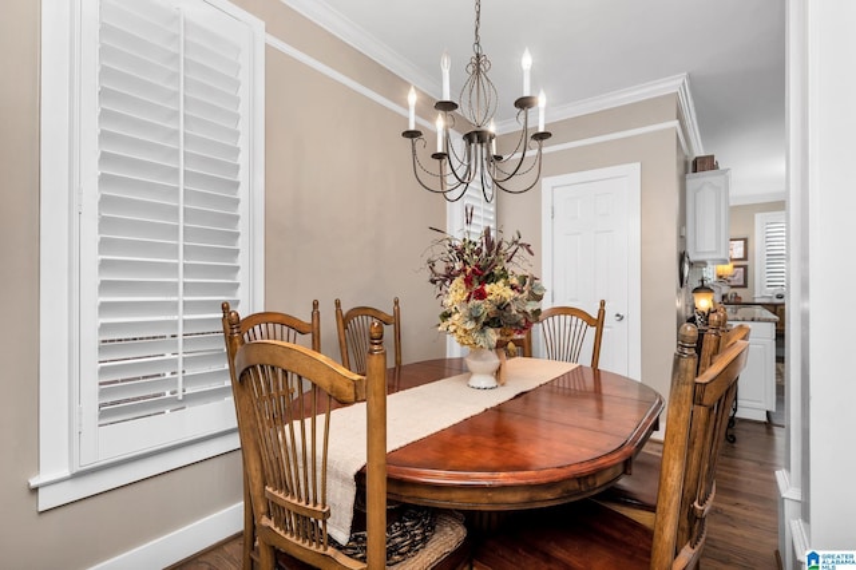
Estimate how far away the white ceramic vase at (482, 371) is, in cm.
170.1
